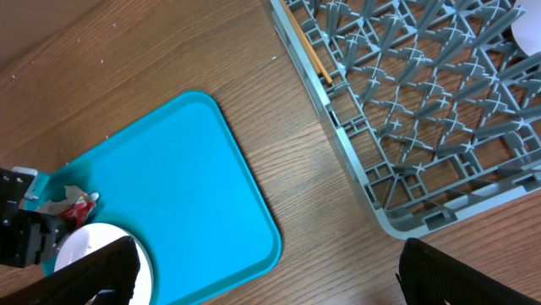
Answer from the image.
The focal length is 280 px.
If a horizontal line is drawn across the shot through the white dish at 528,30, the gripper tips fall below it.
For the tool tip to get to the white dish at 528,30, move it 28.9 cm to the right, 6.8 cm up and 26.4 cm forward.
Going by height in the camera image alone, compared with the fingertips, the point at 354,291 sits lower.
